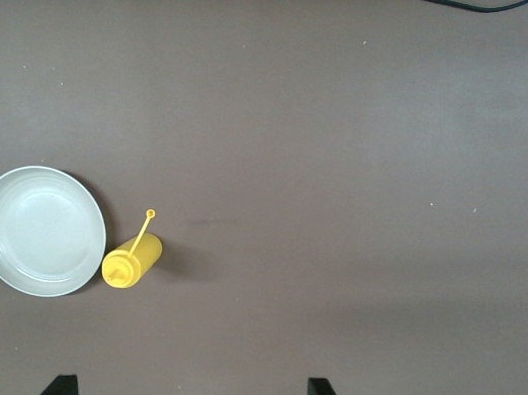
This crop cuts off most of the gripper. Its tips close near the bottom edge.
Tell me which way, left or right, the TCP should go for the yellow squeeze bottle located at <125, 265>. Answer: left
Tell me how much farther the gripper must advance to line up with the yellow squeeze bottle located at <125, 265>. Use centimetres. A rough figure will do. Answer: 29
